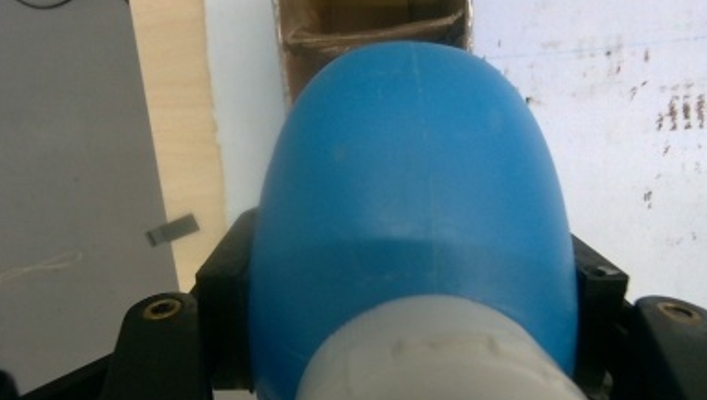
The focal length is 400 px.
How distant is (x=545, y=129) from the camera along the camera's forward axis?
1.216ft

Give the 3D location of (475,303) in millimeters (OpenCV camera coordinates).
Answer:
(20, 17, 65)

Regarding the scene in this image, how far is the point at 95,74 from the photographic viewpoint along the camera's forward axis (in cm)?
100.2

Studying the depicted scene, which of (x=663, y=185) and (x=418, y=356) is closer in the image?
(x=418, y=356)

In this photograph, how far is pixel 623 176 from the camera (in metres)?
0.372

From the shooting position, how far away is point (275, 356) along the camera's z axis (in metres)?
0.070

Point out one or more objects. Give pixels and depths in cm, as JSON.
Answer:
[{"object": "box", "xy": [373, 15], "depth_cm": 35.9}, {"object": "white cap", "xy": [438, 369], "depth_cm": 5.0}]

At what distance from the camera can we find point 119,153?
1.035 meters

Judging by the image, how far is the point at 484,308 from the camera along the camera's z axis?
0.209 ft

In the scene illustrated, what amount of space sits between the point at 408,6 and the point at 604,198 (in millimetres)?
254

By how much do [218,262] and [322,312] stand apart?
26mm

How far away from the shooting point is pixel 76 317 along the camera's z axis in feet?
3.800

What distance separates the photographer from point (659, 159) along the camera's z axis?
14.41 inches

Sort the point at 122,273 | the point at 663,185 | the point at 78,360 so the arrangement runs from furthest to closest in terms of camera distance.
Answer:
1. the point at 78,360
2. the point at 122,273
3. the point at 663,185

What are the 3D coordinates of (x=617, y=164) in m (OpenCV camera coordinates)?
(0.244, -0.032, 0.371)

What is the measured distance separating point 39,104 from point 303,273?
129.5 cm

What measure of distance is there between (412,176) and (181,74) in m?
0.396

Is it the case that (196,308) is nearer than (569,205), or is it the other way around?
(196,308)
